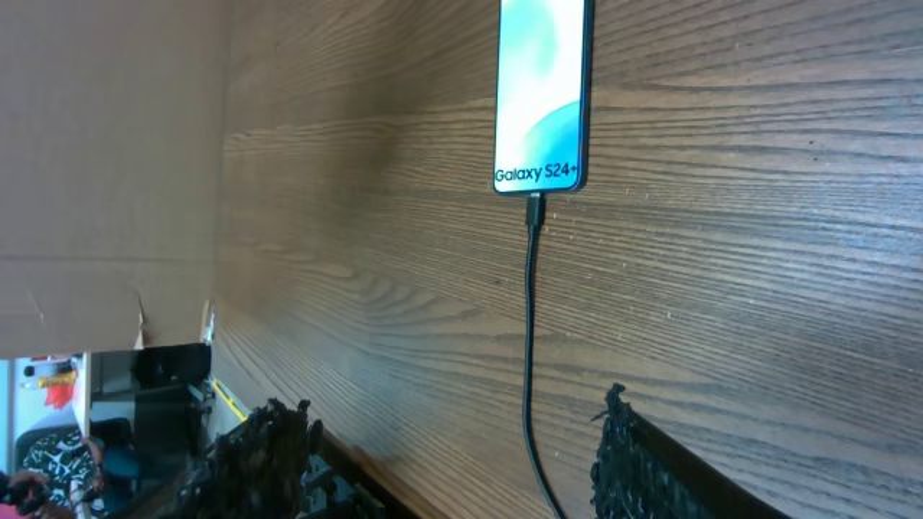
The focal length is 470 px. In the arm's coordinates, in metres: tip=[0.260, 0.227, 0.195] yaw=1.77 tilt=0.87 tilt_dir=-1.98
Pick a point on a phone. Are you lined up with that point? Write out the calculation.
Phone: pixel (545, 26)
Where the gripper would land if lowered vertically: (737, 332)
Offset right in the image ≈ -0.112 m
Offset up in the image ≈ 0.198 m
Image right, in the arm's axes = (cos(yaw), sin(yaw)) = (cos(1.77), sin(1.77)) = (-0.198, 0.980)
Image up, in the arm's axes = (-sin(yaw), cos(yaw)) = (-0.980, -0.198)
Move = offset right × image right + offset up × image up = -0.112 × (-0.198, 0.980) + 0.198 × (-0.980, -0.198) = (-0.172, -0.149) m
New position = tip + move = (0.260, 0.227) + (-0.172, -0.149) = (0.088, 0.078) m
Distance to move = √((-0.172)² + (-0.149)²) = 0.228 m
Lined up (within 0.02 m)? 0.228 ≥ 0.02, so no
